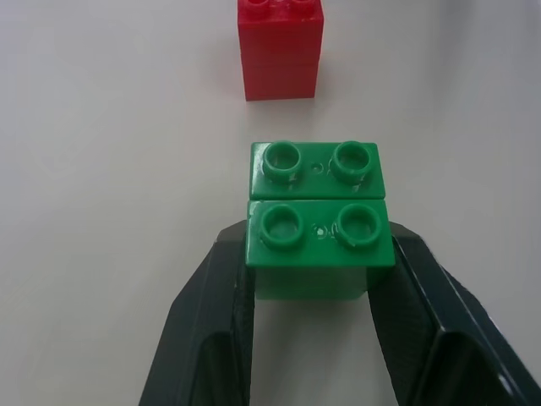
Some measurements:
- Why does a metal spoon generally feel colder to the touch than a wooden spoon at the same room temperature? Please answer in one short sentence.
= Metal conducts heat away from the hand faster than wood does.
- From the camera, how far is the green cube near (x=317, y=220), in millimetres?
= 77
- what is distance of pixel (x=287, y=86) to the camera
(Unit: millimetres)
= 140
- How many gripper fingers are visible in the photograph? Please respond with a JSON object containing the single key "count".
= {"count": 2}
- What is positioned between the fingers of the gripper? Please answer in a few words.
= Green toy bricks
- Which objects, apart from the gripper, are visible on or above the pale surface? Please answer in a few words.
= Green toy bricks and a red toy brick
